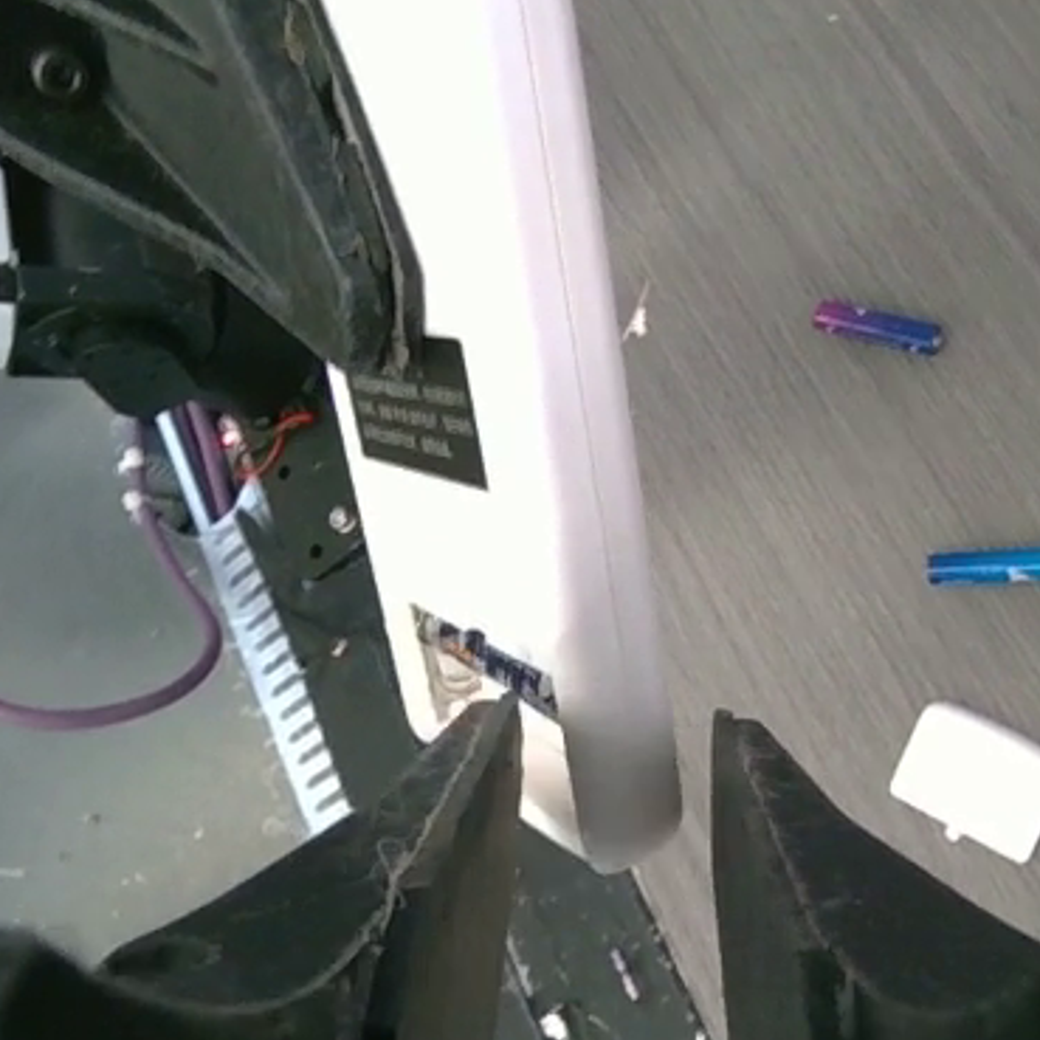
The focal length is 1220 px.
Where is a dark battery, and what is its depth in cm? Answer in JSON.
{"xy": [914, 336], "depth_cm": 40.2}
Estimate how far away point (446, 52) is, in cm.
11.3
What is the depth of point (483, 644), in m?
0.153
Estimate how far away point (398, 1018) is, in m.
0.071
